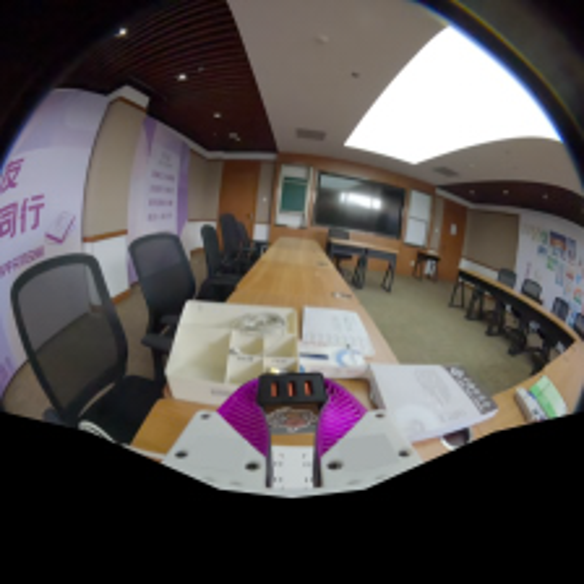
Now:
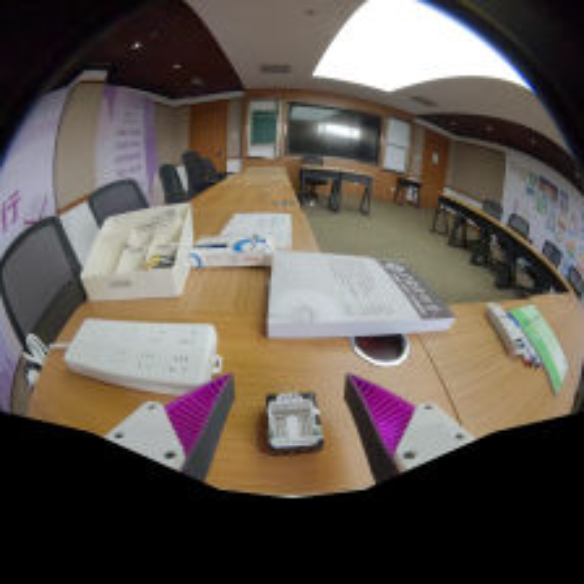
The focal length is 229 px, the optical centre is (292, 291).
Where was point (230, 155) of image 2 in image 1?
[259, 219]
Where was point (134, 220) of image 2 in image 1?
[224, 313]
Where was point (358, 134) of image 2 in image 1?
[379, 205]
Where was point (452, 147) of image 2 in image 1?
[469, 216]
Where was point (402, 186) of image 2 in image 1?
[421, 260]
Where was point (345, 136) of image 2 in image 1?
[370, 209]
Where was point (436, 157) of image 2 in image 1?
[454, 228]
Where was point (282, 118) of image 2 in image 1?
[312, 187]
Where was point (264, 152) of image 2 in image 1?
[292, 220]
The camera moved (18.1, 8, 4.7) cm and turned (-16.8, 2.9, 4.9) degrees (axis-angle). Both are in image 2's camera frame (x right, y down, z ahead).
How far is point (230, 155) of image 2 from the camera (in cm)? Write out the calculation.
Same point in image 1: (259, 219)
Lens distortion: too large to triangulate
Depth by eye ≈ 444.1 cm
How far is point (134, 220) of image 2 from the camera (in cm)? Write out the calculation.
Same point in image 1: (224, 313)
Lens distortion: too large to triangulate
Depth by eye ≈ 36.8 cm
